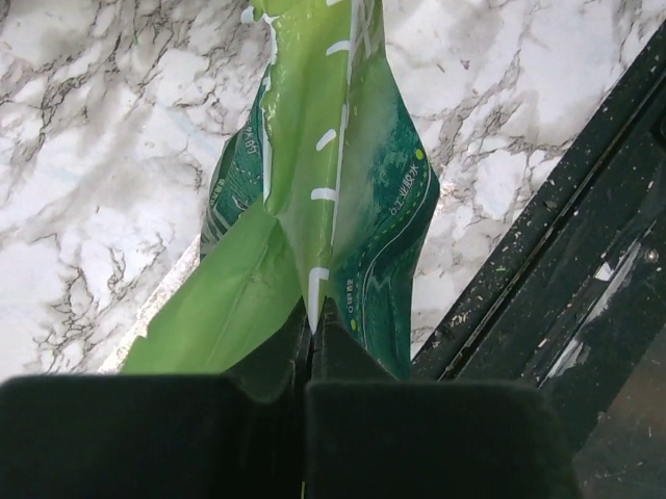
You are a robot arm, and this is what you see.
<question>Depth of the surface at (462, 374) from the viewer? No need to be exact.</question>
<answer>31 cm or so.</answer>
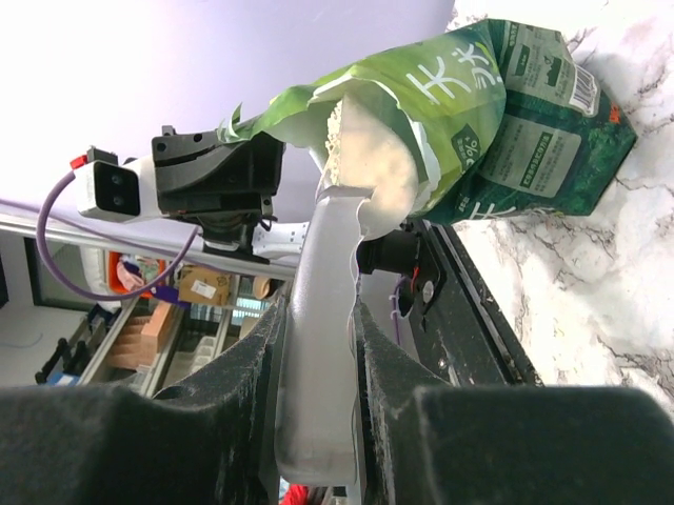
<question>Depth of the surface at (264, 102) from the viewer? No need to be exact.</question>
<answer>76 cm or so.</answer>
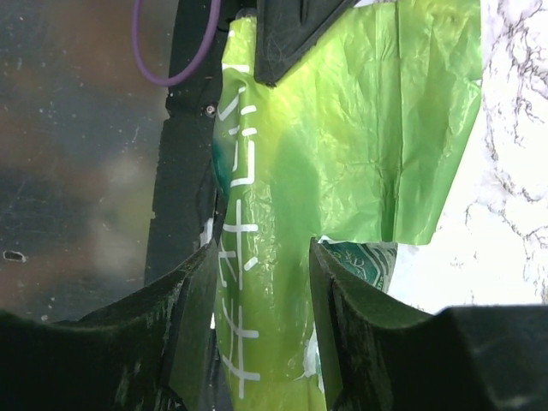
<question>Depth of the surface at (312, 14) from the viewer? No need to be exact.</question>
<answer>17 cm or so.</answer>
